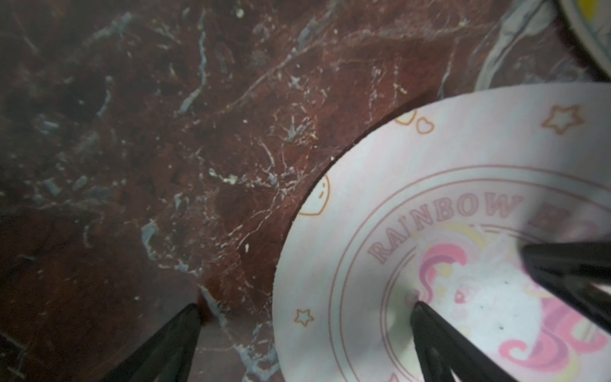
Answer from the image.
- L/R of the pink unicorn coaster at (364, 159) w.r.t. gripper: Right.
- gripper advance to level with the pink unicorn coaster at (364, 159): 2.0 cm.
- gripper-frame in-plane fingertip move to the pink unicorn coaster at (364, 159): Right: 2.4 cm, then up: 5.9 cm.
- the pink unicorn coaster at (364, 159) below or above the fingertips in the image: Above.
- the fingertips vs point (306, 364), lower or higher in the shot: Higher.
